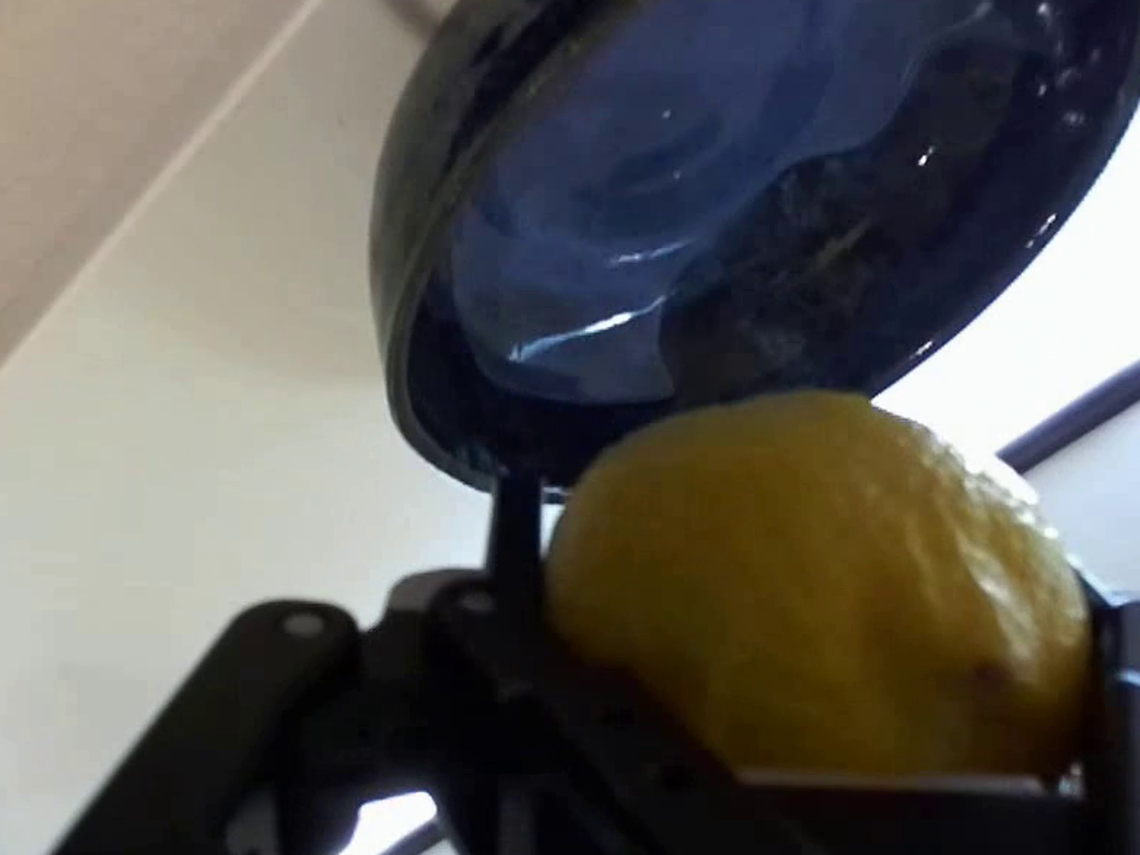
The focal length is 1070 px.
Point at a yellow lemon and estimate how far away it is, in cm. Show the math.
Pixel: (810, 569)
Endpoints: (549, 584), (1077, 584)
Size in pixels = 1077 − 549 = 528 px
Real size ≈ 6.4 cm
Distance from the camera = focal length × real size / size in pixels = 1070 × 6.4 / 528 = 13.0 cm
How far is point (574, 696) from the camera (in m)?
0.10
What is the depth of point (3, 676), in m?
0.38
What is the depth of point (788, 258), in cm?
30.8
